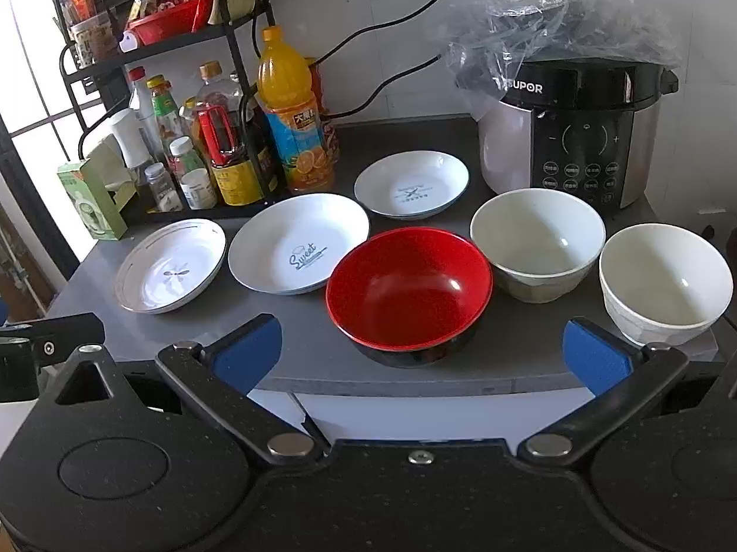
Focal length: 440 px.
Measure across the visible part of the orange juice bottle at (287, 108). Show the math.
Actual span ≈ 7.9 cm
Opposite edges: (266, 114), (317, 102)
Span in pixels = sqrt((317 - 266)^2 + (114 - 102)^2) = 52 px
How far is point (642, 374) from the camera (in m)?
0.073
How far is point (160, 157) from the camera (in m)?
0.747
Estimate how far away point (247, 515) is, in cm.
4.0
